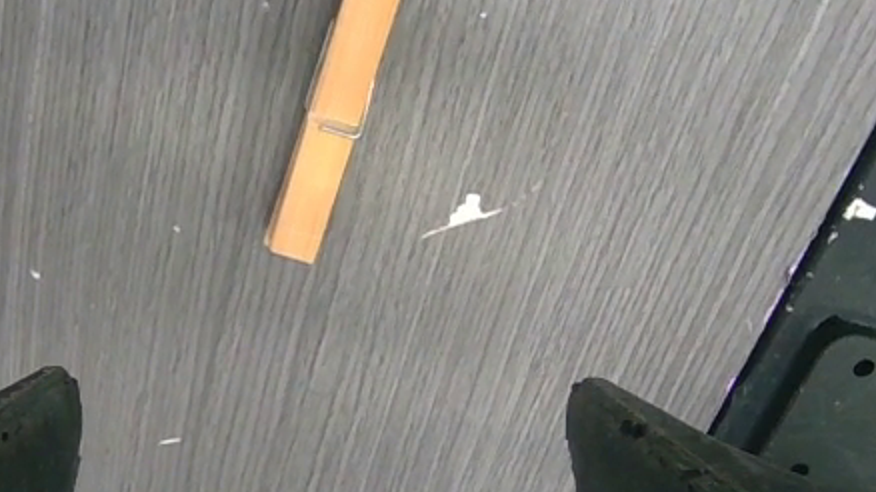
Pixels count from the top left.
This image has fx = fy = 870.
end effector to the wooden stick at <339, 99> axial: 0.091 meters
